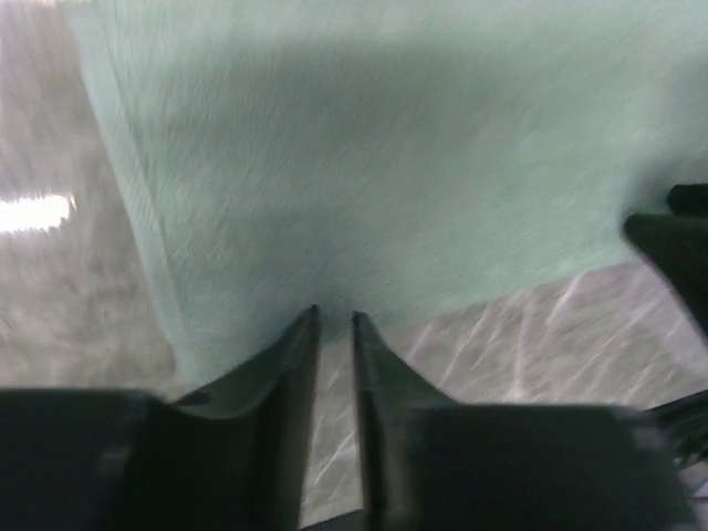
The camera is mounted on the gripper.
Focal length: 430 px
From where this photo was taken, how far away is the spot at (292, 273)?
16.9 cm

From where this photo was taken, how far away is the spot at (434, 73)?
15.5 cm

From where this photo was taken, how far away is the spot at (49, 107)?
12.0 cm

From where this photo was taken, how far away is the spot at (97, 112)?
12.5 cm

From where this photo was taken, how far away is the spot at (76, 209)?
13.3 cm

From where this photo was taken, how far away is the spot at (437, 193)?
17.6 cm

